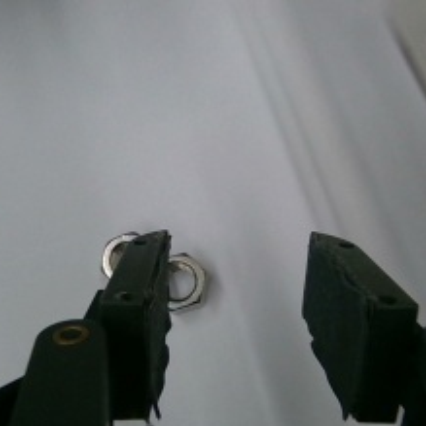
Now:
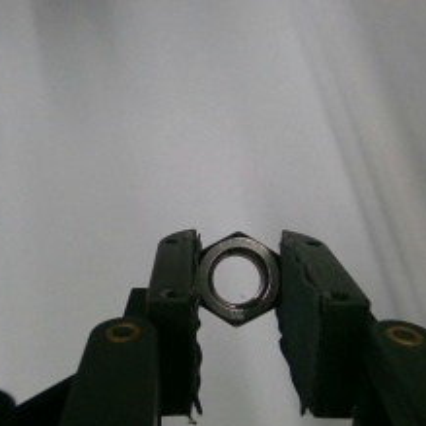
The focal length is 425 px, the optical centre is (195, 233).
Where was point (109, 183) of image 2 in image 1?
[58, 157]
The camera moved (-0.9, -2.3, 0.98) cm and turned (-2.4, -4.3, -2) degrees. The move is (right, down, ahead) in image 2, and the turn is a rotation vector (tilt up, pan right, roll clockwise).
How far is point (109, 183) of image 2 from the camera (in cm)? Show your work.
Same point in image 1: (58, 157)
Lens distortion: small
Corrected for the turn = (58, 157) rotated by (2.4, 4.3, 2) degrees = (94, 136)
Parallax in y = 136 - 183 = -47 px
Pixels from centre = 136 - 233 = -97 px
Depth = (focal length × move down - pixels from centre × move ahead) / parallax = (425 × (-2.3) - (-97) × 0.98) / (-47) = (-977.5 - (-95.06)) / (-47) = -882.44 / (-47) = 18.8 cm
